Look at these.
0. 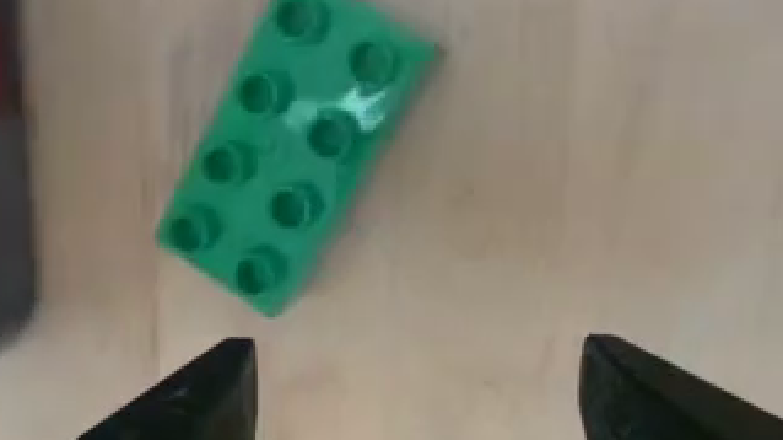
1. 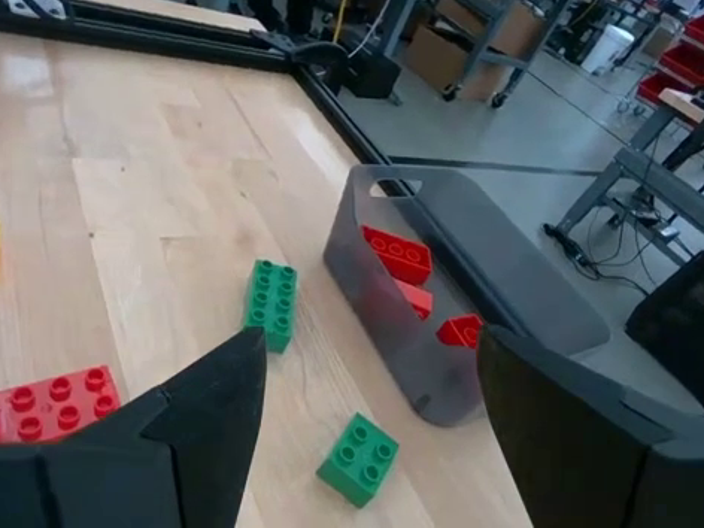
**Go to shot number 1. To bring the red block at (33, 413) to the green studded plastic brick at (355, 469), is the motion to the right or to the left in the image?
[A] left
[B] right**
B

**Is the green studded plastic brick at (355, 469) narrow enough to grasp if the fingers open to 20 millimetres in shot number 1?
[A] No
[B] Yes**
A

